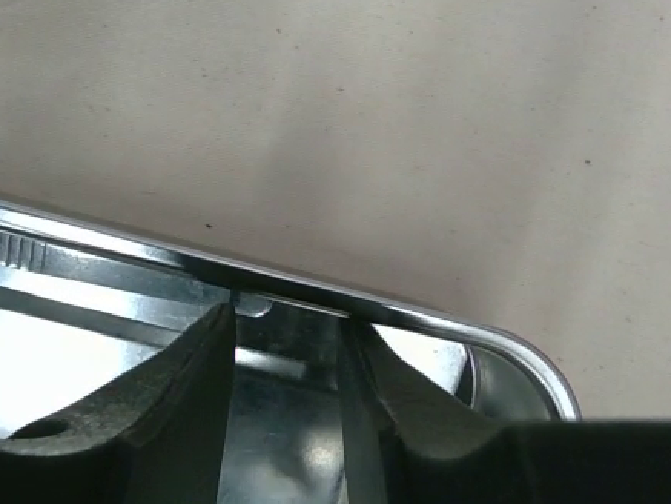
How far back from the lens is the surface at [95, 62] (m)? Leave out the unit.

0.143

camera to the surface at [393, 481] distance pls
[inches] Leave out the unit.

2.7

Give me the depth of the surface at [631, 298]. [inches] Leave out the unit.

6.6

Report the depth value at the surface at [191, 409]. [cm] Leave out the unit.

10.1

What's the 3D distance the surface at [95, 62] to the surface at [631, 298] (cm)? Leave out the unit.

15.4

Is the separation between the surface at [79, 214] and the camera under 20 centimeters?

yes

